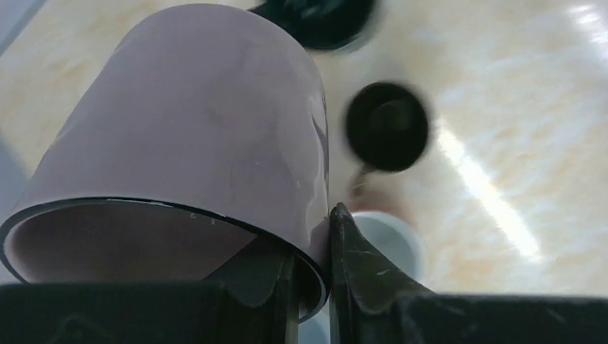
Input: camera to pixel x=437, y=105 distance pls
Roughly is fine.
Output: Somewhere near 0.36 m.
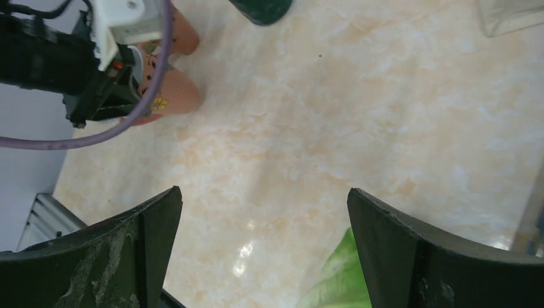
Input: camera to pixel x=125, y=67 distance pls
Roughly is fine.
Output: Somewhere near 0.26 m.
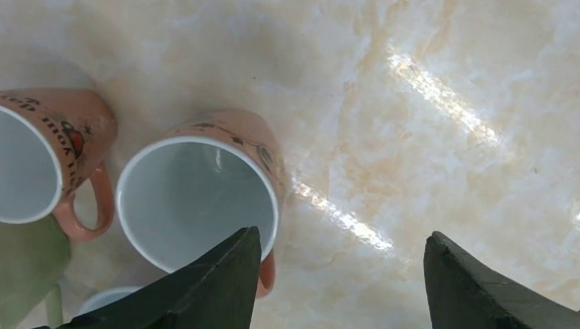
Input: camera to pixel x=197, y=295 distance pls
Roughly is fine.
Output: Somewhere near 0.09 m.
